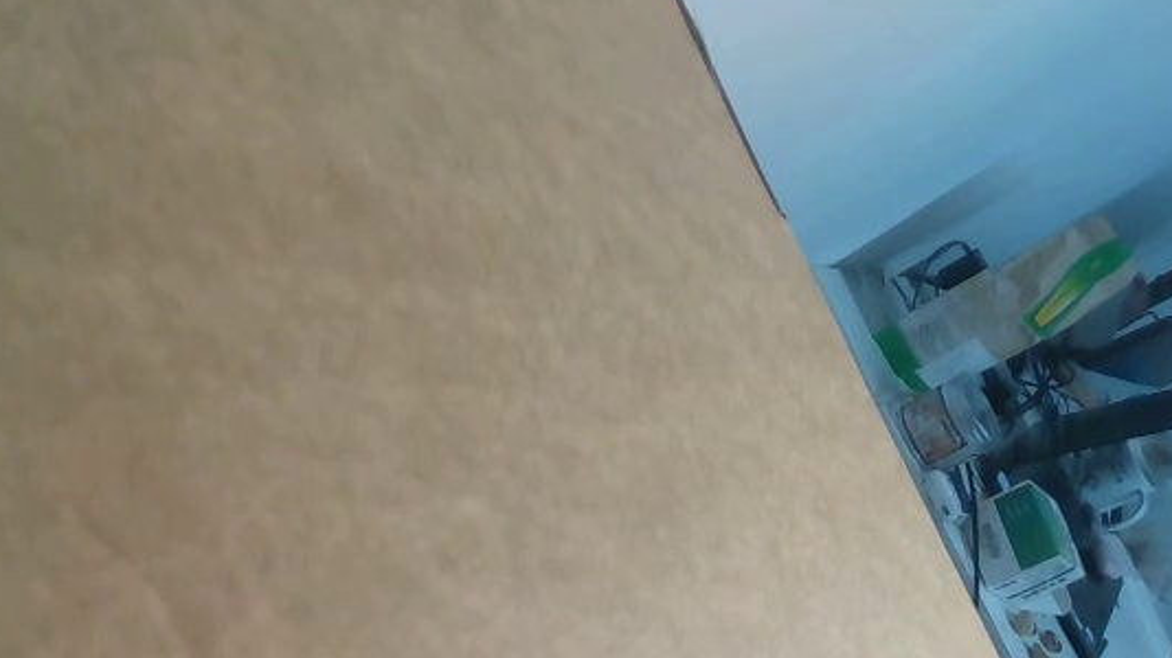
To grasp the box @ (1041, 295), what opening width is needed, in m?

approx. 0.076 m

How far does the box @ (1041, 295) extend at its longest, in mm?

approx. 225 mm

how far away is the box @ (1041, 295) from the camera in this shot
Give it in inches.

approx. 46.0 in

